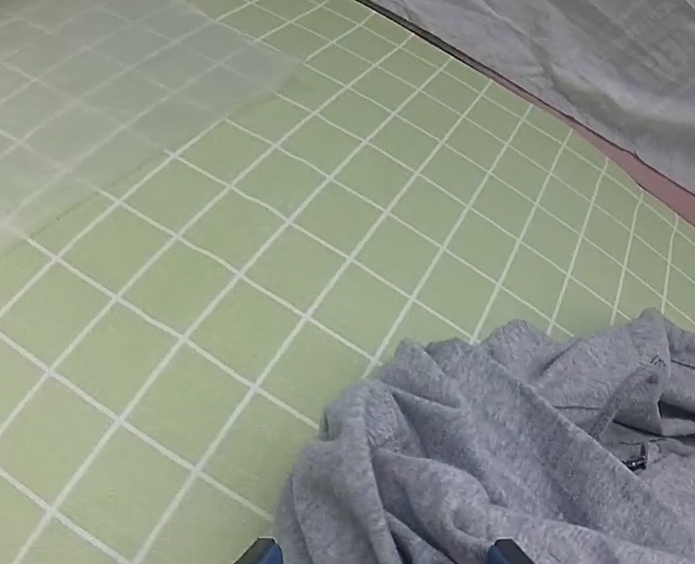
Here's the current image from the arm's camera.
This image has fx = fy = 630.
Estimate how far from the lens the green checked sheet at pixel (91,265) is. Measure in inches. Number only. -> 11
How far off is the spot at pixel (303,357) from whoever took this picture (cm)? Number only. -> 28
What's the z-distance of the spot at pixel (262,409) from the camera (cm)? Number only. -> 26
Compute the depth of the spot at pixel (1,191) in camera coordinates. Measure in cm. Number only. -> 29
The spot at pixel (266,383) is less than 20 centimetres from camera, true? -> no
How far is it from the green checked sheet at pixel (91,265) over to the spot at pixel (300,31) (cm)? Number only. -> 27
